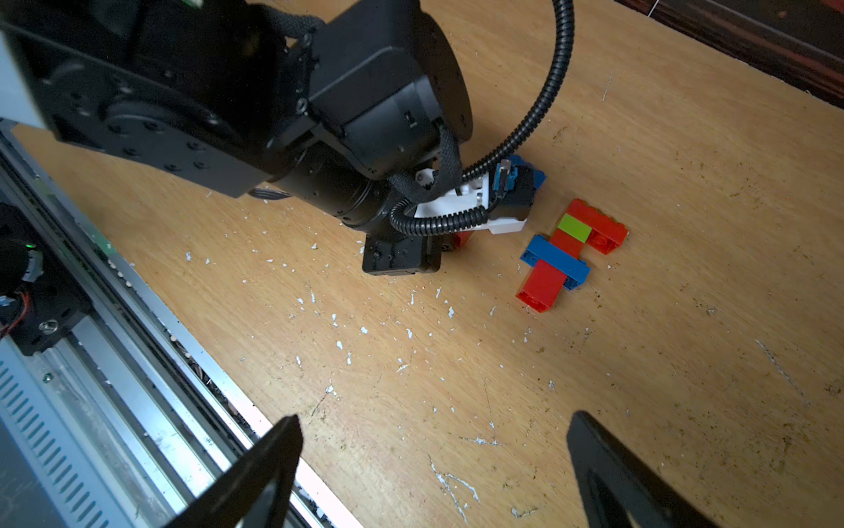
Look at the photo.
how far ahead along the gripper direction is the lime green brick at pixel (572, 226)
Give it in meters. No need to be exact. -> 0.23 m.
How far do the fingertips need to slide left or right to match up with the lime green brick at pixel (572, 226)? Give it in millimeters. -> Right: 150 mm.
